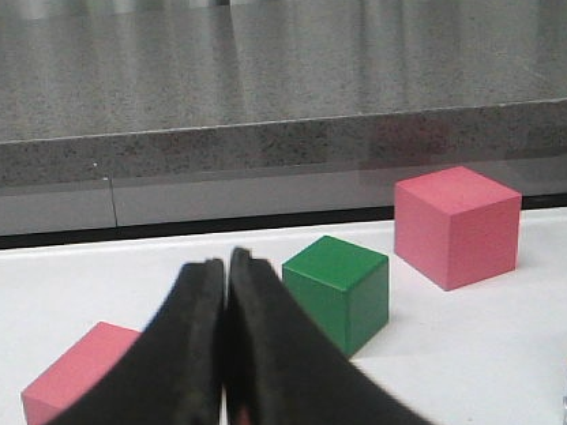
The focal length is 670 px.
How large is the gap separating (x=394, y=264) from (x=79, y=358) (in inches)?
10.17

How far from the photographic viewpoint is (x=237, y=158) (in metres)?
0.534

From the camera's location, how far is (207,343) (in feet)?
0.304

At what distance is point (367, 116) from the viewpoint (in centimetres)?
52.6

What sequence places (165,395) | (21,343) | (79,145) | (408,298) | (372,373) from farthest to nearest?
(79,145)
(408,298)
(21,343)
(372,373)
(165,395)

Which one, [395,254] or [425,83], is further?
[425,83]

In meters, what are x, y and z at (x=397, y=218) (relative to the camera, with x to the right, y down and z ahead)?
(0.084, 0.004, 0.508)

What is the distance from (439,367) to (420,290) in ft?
0.255

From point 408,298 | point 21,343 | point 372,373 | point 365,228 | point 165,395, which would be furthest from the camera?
point 365,228

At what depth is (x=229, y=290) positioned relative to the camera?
117mm

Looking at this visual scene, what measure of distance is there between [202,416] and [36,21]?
1097 millimetres

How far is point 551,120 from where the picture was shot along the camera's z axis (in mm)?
540

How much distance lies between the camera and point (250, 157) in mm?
534

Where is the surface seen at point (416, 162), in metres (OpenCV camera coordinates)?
(0.107, -0.041, 0.549)

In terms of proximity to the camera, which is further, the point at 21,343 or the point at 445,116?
the point at 445,116

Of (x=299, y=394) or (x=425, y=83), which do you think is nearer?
(x=299, y=394)

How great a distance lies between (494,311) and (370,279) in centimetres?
9.8

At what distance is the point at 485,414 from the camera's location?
0.379 meters

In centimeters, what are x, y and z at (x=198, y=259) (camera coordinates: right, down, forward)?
(-6.7, 3.7, 52.6)

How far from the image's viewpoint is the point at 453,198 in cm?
47.4

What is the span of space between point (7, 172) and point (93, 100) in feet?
0.397

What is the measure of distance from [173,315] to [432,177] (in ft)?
1.393

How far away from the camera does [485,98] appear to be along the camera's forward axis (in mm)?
543
